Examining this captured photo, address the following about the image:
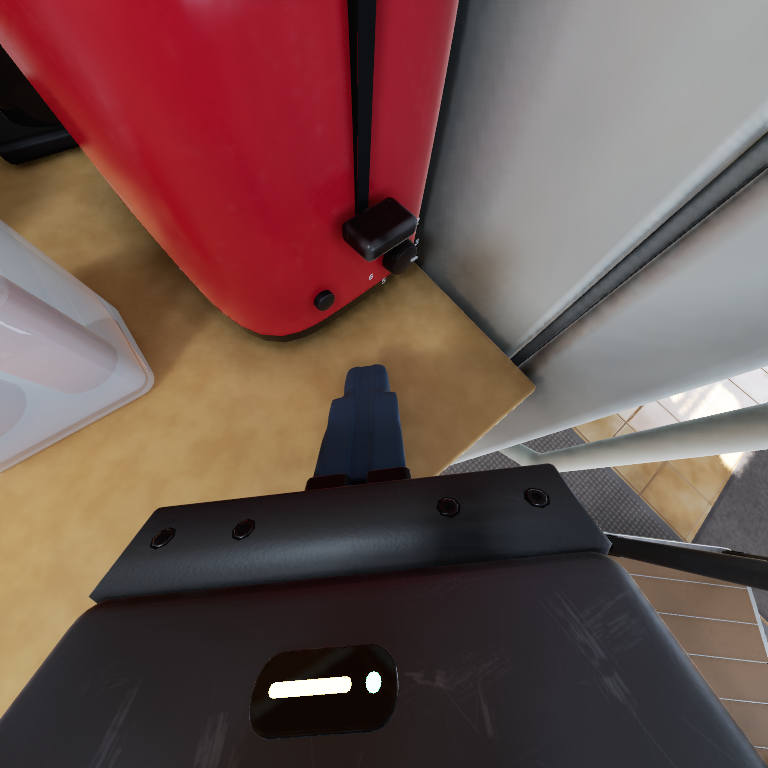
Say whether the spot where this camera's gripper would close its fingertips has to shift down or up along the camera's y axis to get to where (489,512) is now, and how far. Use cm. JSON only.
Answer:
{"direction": "down", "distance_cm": 2.3}

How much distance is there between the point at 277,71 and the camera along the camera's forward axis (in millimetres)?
81

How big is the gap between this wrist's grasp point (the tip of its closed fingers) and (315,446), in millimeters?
54

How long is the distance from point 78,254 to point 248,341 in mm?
147

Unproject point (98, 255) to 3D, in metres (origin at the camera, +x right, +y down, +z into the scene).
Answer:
(-0.211, -0.095, 0.210)

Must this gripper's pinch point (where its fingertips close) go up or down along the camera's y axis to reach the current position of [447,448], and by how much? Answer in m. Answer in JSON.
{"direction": "down", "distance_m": 0.039}

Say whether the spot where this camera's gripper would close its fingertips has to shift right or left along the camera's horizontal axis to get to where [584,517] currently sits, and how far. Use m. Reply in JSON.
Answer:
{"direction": "right", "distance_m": 0.044}

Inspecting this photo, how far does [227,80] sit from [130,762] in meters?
0.13

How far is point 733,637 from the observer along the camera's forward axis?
83.1 cm

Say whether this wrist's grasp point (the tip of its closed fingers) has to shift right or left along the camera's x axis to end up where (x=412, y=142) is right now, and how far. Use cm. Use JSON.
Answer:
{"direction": "right", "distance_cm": 2.1}

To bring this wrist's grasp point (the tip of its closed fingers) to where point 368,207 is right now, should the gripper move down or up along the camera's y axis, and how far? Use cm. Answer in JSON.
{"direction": "up", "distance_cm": 9.1}

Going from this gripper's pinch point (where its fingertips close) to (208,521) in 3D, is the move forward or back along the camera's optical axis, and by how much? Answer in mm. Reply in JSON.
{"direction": "back", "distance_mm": 90}

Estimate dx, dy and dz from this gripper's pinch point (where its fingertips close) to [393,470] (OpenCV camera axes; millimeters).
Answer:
(10, 22, -74)

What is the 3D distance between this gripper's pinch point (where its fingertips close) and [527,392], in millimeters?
119

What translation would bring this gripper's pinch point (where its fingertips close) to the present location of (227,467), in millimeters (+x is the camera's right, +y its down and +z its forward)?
(-84, 46, 12)

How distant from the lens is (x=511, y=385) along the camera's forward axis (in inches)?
7.93

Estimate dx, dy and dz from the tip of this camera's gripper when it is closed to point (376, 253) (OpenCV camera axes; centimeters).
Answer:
(0.4, -6.3, -2.2)

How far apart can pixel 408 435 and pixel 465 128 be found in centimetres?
17.5

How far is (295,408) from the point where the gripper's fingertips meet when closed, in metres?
0.06

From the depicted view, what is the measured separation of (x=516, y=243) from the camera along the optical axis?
16.7 cm
